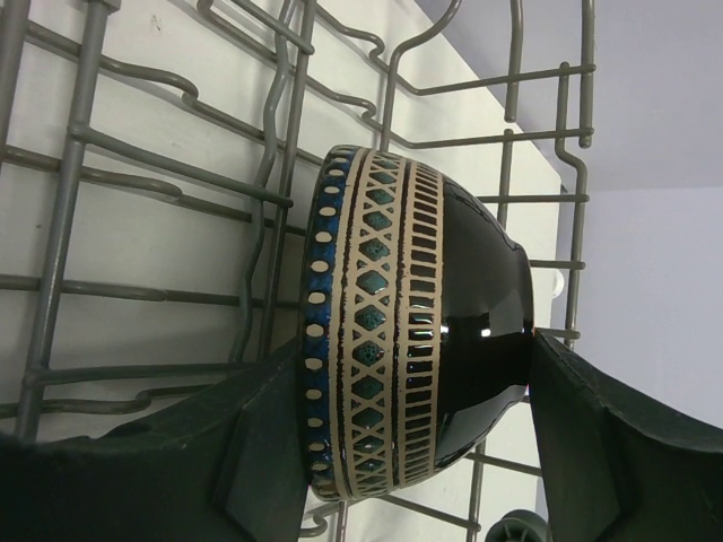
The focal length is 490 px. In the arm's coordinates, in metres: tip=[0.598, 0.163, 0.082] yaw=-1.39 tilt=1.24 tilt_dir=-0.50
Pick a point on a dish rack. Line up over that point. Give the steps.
Dish rack: at (20, 31)
Where the gripper would land: (280, 316)
Gap right in the picture ≈ -0.075 m
Gap up in the picture ≈ 0.074 m
Picture right, in the arm's axes = (cos(yaw), sin(yaw)) = (cos(-1.39), sin(-1.39)) = (0.180, -0.984)
Picture up, in the arm's axes = (-sin(yaw), cos(yaw)) = (0.984, 0.180)
Move = gap right × picture right + gap up × picture up = -0.075 × (0.180, -0.984) + 0.074 × (0.984, 0.180) = (0.059, 0.087) m
Target = tip + move = (0.598, 0.163) + (0.059, 0.087) = (0.657, 0.250) m
Length of the move = √(0.059² + 0.087²) = 0.105 m
Lined up before the move (within 0.02 m)? 0.105 ≥ 0.02, so no
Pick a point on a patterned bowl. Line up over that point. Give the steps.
Patterned bowl: at (416, 332)
Where the gripper would land: (280, 316)
Gap right in the picture ≈ -0.037 m (measured in the arm's xy plane; from this camera angle, the point appears right of the landing spot)
Gap up in the picture ≈ 0.007 m (measured in the arm's xy plane; from this camera angle, the point appears below the landing spot)
Picture right, in the arm's axes = (cos(yaw), sin(yaw)) = (cos(-1.39), sin(-1.39)) = (0.180, -0.984)
Picture up, in the arm's axes = (-sin(yaw), cos(yaw)) = (0.984, 0.180)
Move = gap right × picture right + gap up × picture up = -0.037 × (0.180, -0.984) + 0.007 × (0.984, 0.180) = (0.000, 0.038) m
Target = tip + move = (0.598, 0.163) + (0.000, 0.038) = (0.598, 0.201) m
Length of the move = √(0.000² + 0.038²) = 0.038 m
Lined up before the move (within 0.02 m)? 0.038 ≥ 0.02, so no
